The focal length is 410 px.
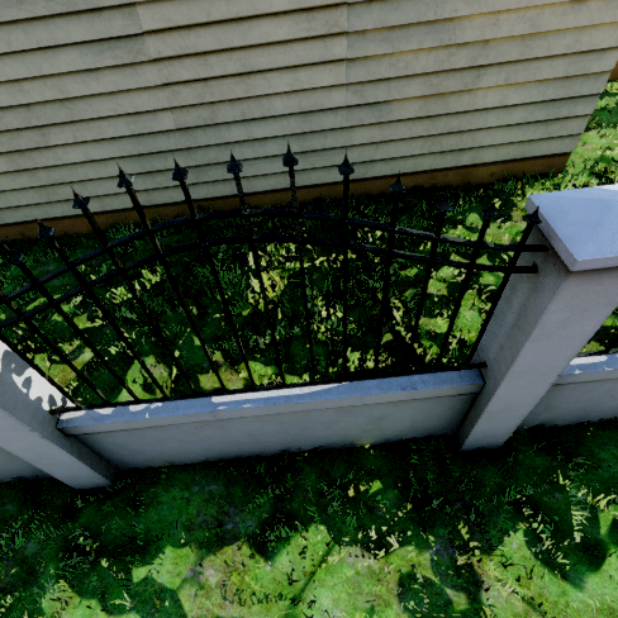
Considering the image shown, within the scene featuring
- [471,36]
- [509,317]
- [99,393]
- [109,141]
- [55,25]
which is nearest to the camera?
[509,317]

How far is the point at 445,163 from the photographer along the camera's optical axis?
5.39 m

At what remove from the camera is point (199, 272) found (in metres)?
5.01

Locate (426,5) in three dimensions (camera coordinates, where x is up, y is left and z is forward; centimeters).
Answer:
(299, -114, 395)

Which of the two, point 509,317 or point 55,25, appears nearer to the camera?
point 509,317

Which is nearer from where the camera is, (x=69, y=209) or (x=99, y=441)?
(x=99, y=441)

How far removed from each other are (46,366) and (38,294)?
120 cm

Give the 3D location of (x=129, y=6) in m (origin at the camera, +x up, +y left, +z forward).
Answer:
(2.87, 1.71, 3.65)

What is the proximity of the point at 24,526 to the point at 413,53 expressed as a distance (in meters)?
5.79

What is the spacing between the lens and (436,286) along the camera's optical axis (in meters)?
4.64

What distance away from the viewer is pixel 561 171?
572cm

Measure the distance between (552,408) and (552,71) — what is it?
376 centimetres

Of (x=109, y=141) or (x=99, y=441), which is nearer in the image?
(x=99, y=441)

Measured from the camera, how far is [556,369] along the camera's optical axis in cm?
250

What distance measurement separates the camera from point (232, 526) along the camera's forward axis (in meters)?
3.25

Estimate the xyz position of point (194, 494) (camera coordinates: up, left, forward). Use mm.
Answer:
(-1552, 974, 3411)

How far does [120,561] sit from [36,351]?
248 cm

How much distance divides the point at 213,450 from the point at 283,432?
648 mm

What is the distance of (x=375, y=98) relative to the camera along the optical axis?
4595 millimetres

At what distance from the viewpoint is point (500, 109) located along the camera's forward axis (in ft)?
16.1

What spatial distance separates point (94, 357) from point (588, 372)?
175 inches

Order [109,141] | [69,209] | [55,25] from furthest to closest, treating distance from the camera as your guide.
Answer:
1. [69,209]
2. [109,141]
3. [55,25]

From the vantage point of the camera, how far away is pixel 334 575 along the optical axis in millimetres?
3032
